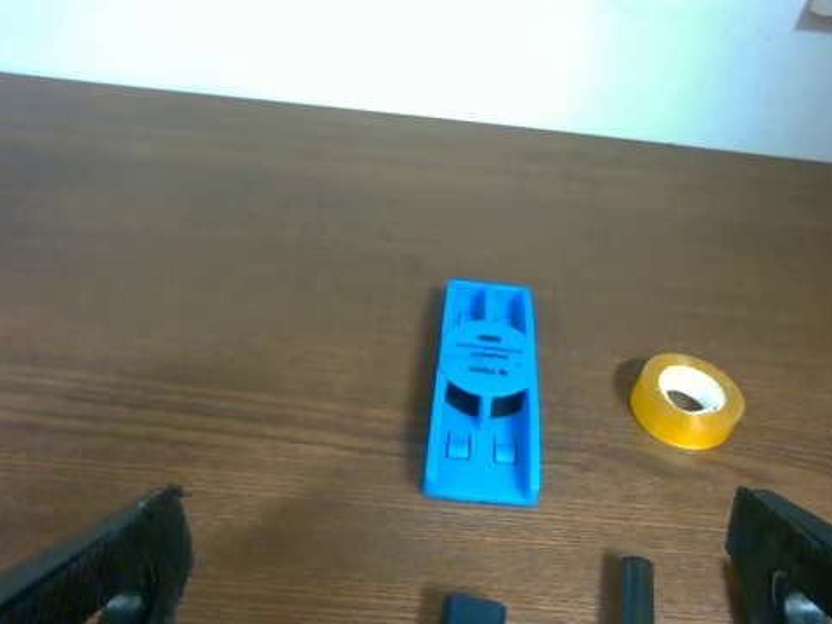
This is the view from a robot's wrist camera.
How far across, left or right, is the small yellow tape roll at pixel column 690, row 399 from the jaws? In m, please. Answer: 0.128 meters to the right, approximately.
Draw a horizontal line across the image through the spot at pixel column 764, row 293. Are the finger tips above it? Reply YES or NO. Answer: NO.
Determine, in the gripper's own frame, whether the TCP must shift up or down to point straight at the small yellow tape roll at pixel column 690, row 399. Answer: For pointing at the small yellow tape roll at pixel column 690, row 399, the required vertical shift in the gripper's frame is down.
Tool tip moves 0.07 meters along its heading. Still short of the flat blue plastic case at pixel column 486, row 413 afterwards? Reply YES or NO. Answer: YES
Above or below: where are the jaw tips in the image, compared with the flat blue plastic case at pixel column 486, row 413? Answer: In the image, the jaw tips are below the flat blue plastic case at pixel column 486, row 413.
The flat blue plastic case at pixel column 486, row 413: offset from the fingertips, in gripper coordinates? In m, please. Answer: It's 0.010 meters to the right, 0.091 meters down and 0.161 meters forward in the gripper's frame.
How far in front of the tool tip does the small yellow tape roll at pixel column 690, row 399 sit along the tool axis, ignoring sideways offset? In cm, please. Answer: 20.0 centimeters along the approach axis.
